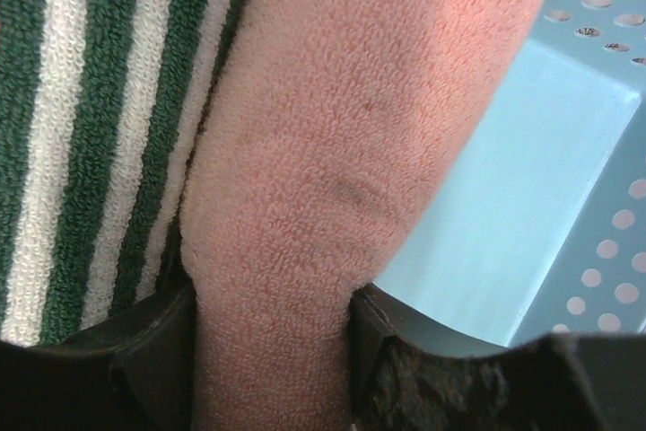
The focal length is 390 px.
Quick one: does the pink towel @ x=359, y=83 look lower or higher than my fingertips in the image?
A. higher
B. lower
A
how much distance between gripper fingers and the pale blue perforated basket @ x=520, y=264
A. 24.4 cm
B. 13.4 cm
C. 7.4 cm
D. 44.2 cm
B
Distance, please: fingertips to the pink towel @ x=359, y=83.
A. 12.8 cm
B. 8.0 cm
B
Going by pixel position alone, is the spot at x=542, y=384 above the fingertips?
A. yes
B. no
B
